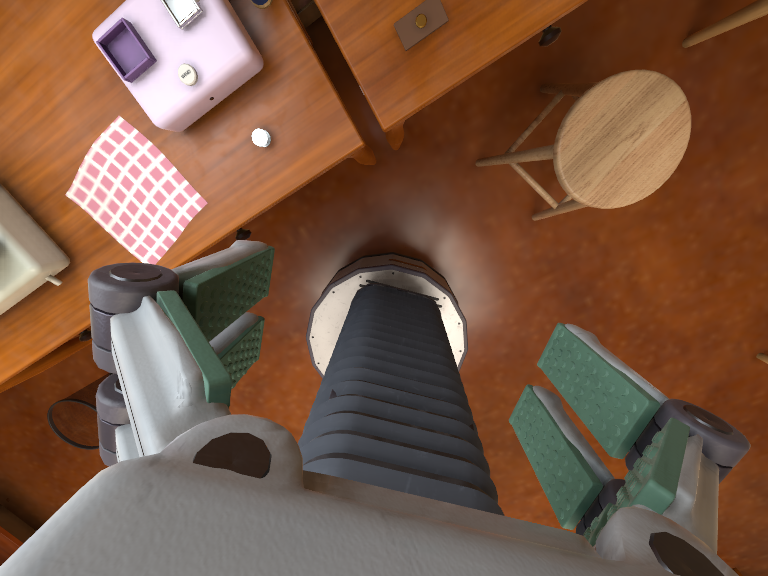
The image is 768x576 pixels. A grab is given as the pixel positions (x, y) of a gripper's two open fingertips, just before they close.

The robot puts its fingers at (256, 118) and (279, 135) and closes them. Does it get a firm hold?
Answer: No

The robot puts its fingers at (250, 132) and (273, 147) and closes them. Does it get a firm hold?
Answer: Yes

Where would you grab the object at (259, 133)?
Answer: [[260, 154], [264, 122]]

